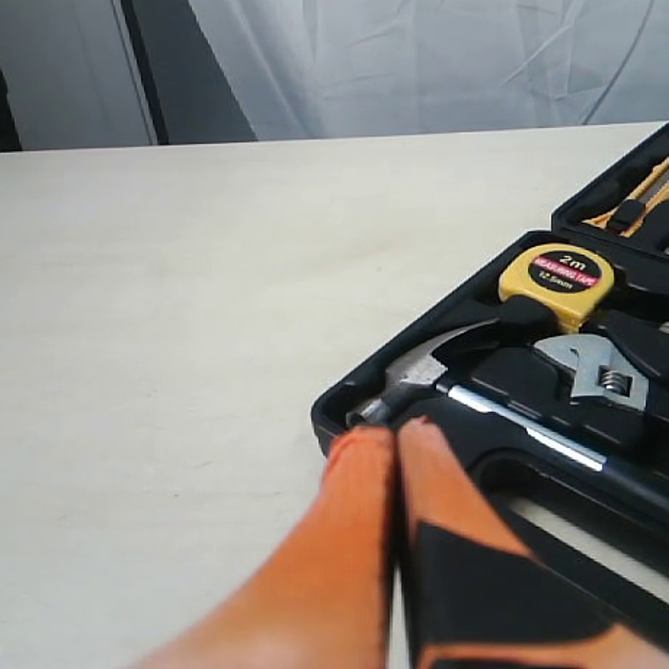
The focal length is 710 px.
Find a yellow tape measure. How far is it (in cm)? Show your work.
Pixel: (566, 277)
Edges: (515, 259), (598, 302)
Apparent size = √((598 - 515)² + (302 - 259)²) = 93 px
Actual size ≈ 5.7 cm
Distance = focal length · actual size / apparent size = 710 · 5.7 / 93 = 43.5 cm
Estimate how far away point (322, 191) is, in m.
0.619
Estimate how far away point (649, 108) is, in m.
0.867
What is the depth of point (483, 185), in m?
0.612
